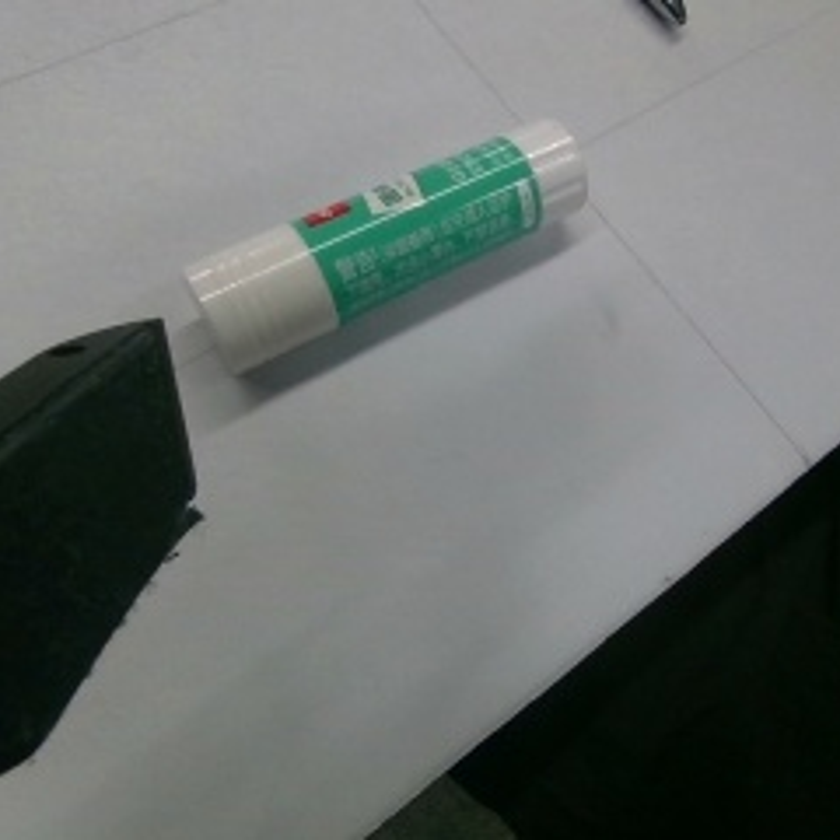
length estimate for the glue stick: 93mm
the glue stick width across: 23mm
